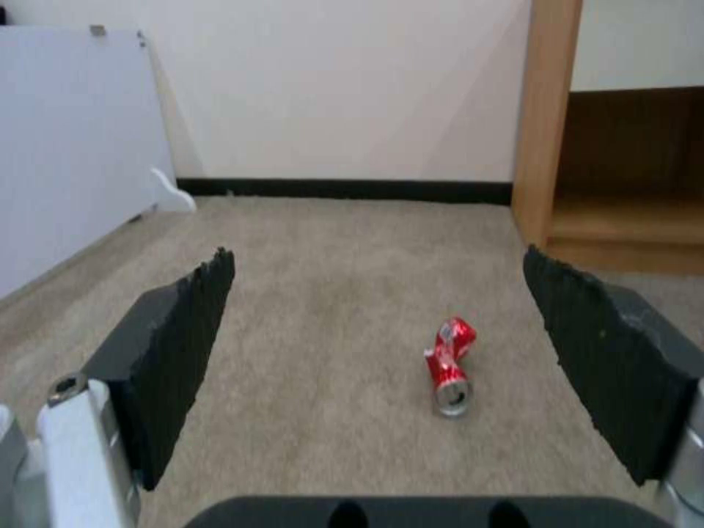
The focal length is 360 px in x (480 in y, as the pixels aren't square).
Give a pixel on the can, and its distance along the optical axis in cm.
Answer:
[450, 366], 47.7 cm

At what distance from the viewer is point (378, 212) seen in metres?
1.05

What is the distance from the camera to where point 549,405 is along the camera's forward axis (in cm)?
50.2

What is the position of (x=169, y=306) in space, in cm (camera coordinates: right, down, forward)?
(-4.6, 0.8, 8.9)

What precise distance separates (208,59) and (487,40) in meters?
0.82

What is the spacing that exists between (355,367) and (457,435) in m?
0.18

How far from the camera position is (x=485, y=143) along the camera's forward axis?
1.01 metres

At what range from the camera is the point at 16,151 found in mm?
774

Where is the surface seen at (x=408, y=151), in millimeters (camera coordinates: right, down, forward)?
(166, -253, 1066)

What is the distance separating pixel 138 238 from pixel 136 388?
110.5cm

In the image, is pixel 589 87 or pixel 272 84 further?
pixel 272 84

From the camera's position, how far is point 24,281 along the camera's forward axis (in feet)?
2.62

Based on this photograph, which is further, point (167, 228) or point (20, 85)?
point (167, 228)

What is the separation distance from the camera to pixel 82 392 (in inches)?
2.68

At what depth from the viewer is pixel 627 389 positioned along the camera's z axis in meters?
0.08

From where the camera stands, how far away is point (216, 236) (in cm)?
99.5

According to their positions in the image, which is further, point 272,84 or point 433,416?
point 272,84

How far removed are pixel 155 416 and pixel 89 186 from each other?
1.10 metres
